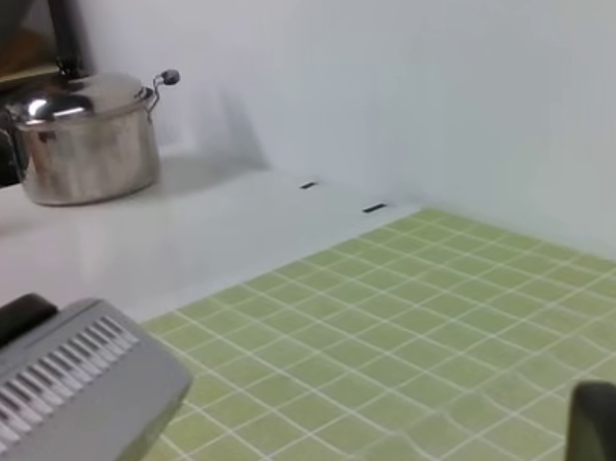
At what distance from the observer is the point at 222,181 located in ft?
4.329

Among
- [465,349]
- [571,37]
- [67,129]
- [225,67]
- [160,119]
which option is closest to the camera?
[465,349]

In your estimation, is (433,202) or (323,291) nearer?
(323,291)

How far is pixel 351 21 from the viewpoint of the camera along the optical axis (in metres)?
1.119

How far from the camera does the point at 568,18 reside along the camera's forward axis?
0.864m

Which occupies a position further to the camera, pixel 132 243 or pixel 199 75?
pixel 199 75

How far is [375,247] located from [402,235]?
0.043 meters

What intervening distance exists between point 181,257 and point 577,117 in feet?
1.501

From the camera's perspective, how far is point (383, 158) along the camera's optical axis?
114.5 centimetres

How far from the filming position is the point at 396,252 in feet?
3.192

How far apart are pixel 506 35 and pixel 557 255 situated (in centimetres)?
22.6

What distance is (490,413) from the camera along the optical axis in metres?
0.663

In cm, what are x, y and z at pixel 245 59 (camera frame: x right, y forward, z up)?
(-9.0, 133.5, 24.4)

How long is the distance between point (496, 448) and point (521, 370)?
0.356 ft

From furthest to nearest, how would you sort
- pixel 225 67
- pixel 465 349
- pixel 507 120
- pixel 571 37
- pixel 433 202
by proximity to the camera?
pixel 225 67 > pixel 433 202 > pixel 507 120 > pixel 571 37 > pixel 465 349

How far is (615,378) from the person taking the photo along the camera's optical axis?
2.263 feet

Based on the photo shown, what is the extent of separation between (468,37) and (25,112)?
24.72 inches

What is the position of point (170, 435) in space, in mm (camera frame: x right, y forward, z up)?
(-101, 677, -151)

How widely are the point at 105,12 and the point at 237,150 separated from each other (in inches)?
16.75

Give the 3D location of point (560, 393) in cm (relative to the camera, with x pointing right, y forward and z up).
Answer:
(18.7, 67.7, -12.1)

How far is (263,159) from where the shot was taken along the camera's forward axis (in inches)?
54.12

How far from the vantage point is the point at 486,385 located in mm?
699

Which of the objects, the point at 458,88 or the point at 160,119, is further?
the point at 160,119
